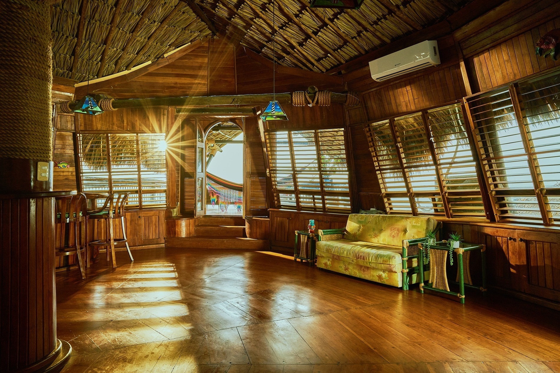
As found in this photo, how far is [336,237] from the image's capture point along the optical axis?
19.6ft

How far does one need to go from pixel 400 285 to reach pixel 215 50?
5.93 m

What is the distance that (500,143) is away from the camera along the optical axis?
4.35 m

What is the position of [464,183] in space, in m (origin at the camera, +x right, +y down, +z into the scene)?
(2.48, -0.04, 4.86)

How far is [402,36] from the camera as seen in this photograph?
500 centimetres

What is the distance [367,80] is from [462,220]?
8.38 ft

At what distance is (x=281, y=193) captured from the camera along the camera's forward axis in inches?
302

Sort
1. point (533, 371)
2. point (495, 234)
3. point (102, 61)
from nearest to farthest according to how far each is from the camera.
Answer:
point (533, 371)
point (495, 234)
point (102, 61)

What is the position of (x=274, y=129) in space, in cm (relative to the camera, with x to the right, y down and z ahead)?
(-11, -115, 728)

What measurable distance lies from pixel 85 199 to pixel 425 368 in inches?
199

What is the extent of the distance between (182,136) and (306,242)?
13.7ft

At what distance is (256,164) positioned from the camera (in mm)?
8445

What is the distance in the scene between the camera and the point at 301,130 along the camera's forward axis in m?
6.89

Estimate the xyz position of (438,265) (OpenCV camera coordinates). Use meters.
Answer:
(1.90, 0.95, 4.34)

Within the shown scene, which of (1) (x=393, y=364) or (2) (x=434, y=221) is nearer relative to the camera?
(1) (x=393, y=364)

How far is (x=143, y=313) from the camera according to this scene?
3717 mm

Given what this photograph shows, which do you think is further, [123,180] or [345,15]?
[123,180]

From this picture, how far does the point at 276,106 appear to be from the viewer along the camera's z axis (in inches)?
219

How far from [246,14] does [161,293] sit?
4795mm

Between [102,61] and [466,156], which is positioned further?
[102,61]

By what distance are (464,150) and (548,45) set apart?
5.23ft

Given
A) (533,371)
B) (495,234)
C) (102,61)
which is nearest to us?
(533,371)

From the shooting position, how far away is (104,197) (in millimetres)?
6711
